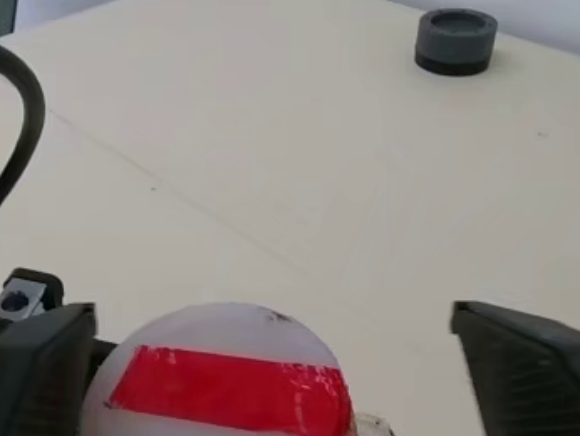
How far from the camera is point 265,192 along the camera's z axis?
1.449 feet

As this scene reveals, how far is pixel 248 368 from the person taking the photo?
0.100 m

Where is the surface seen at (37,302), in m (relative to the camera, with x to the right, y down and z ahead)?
(-0.056, 0.019, 0.141)

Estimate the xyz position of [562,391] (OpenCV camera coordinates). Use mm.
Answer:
(31, 20, 77)

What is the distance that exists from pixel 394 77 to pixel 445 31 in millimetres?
53

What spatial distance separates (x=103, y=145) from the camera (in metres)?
0.485

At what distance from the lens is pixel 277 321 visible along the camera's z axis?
10.8cm

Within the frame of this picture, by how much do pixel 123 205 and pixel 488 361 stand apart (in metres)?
0.360

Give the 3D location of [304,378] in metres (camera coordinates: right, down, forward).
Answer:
(0.002, 0.024, 0.099)

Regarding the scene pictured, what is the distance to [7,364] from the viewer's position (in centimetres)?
7.0

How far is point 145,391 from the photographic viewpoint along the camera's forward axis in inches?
3.83

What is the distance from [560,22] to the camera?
621mm

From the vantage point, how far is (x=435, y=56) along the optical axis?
57.4cm

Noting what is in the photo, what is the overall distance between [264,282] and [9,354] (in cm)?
30.0

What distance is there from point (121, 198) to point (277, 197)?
104mm

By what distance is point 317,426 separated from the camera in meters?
0.094
